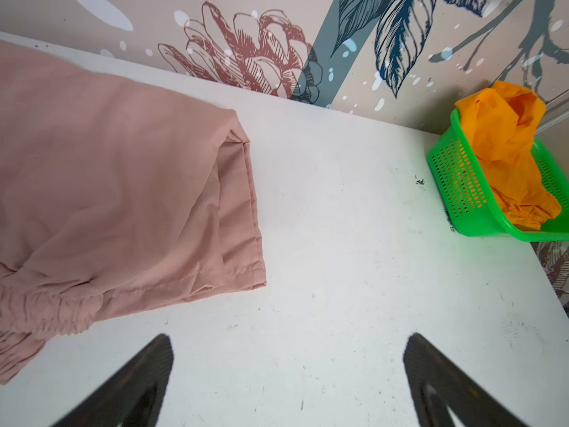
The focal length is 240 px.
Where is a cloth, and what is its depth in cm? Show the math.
Pixel: (500, 113)
Edges: (489, 88), (552, 218)
Span in the image = √((552 - 489)² + (218 - 88)²) = 144 px
Physical span ≈ 29.7 cm
Depth = focal length · physical span / span in the image = 240 · 29.7 / 144 = 49.5 cm
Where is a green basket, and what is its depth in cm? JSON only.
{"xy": [477, 217], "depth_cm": 43.4}
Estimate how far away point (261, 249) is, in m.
0.288
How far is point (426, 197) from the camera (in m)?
0.490
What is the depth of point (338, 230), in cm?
36.6
